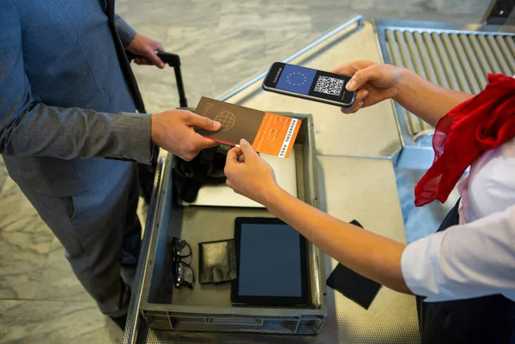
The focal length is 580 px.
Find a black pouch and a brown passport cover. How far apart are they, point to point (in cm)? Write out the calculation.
Black pouch: pixel (354, 284), depth ≈ 114.0 cm
Brown passport cover: pixel (230, 121), depth ≈ 106.5 cm
Gap across the image ≈ 39.3 cm
Depth gap = 114.0 - 106.5 = 7.5 cm
Total distance = √(gap across the image² + depth gap²) = √(39.3² + 7.5²) = 40.0 cm
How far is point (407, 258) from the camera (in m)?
0.827
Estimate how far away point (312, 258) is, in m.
1.118
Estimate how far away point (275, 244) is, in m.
1.149
